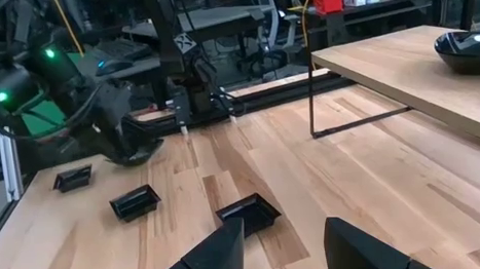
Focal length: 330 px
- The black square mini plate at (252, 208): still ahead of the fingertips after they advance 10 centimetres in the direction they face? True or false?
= true
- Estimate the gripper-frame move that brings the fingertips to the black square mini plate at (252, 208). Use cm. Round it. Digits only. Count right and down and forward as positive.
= (-2, 14, 28)
